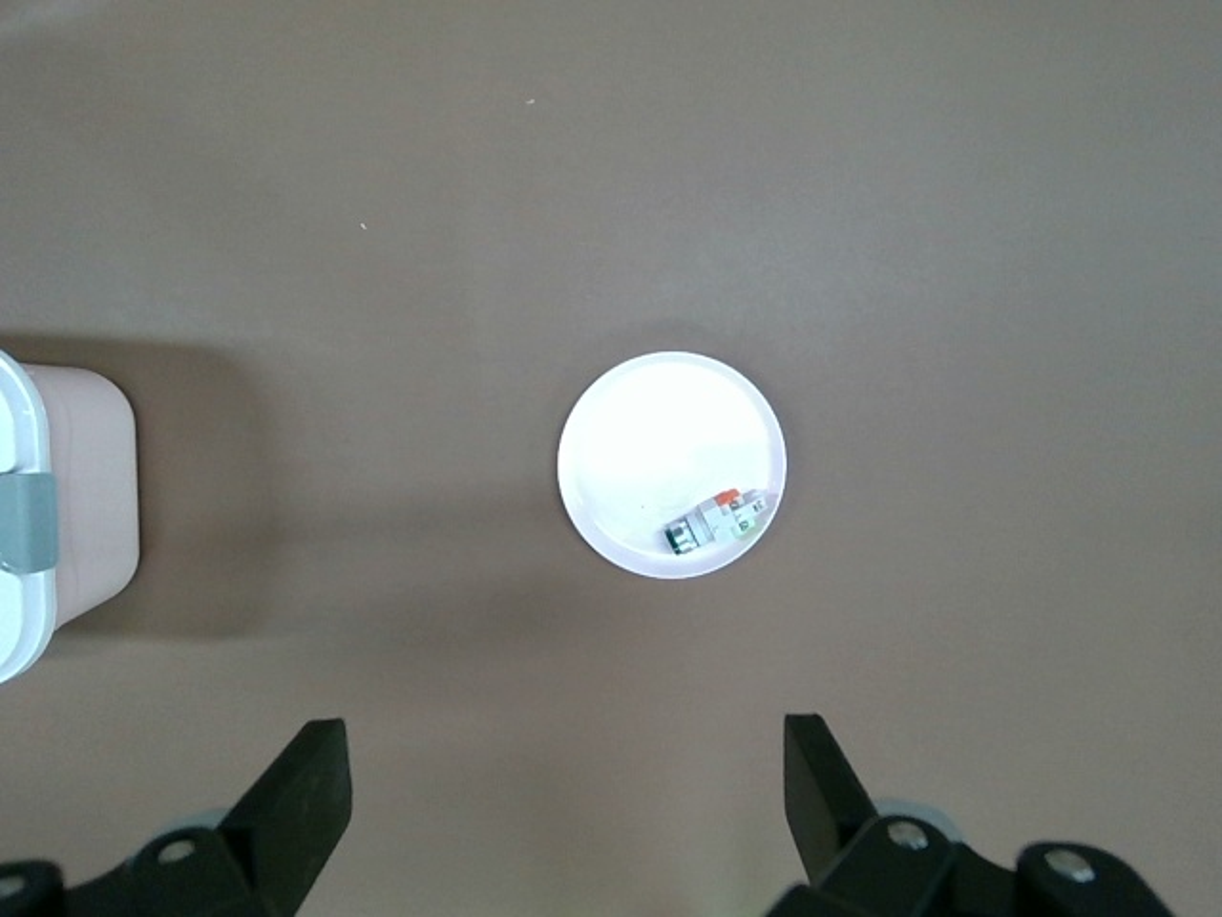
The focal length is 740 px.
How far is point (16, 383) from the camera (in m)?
0.471
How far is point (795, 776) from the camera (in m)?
0.146
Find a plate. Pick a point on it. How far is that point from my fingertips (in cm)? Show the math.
Where the fingertips would meet: pixel (567, 730), depth ≈ 16.4 cm
Plate: pixel (631, 438), depth ≈ 61.1 cm
Forward = object depth - fingertip depth = 61.1 - 16.4 = 44.7 cm
Right of the fingertips ≈ 2.3 cm
Down from the fingertips ≈ -7.9 cm
Total distance = √(forward² + right² + down²) = √(44.7² + 2.3² + (-7.9)²) = 45.5 cm
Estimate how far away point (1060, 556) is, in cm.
61.9
